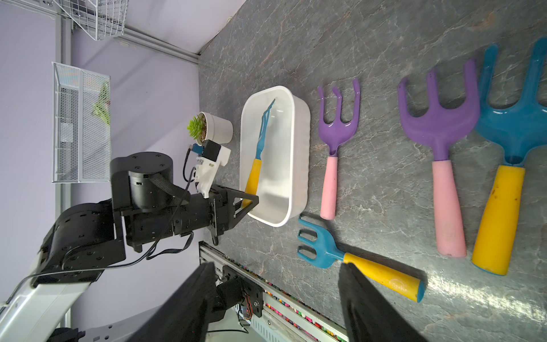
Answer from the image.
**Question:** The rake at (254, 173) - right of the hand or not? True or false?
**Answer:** False

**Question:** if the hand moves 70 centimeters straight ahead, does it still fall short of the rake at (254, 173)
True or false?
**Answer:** False

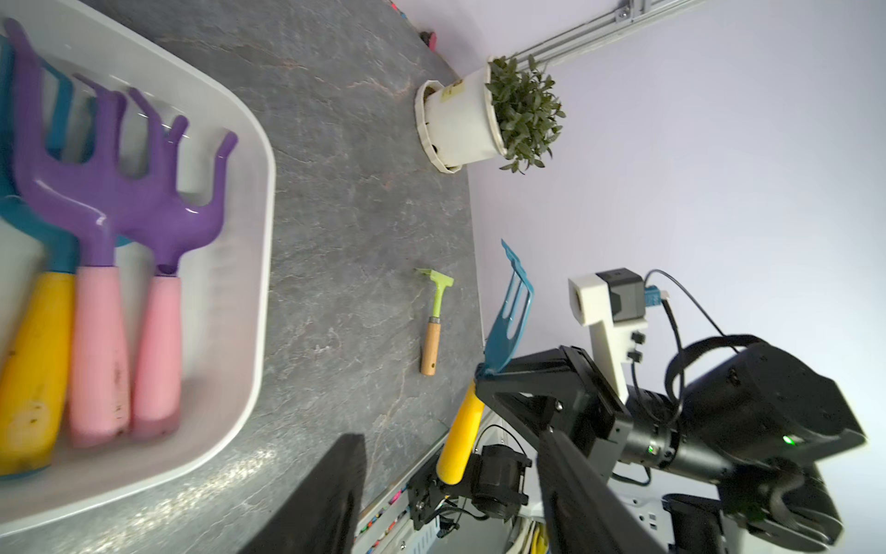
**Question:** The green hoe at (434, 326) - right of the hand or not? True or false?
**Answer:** False

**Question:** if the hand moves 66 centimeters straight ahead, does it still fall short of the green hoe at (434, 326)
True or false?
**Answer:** False

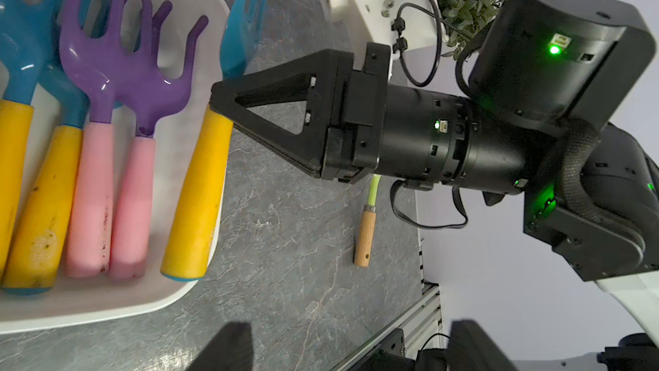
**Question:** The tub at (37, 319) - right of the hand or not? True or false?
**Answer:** False

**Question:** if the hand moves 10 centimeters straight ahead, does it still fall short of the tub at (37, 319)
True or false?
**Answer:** False

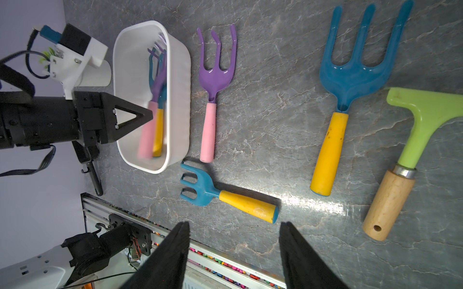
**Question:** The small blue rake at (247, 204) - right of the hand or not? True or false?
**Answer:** True

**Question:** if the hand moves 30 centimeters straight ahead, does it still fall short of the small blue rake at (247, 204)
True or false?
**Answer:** False

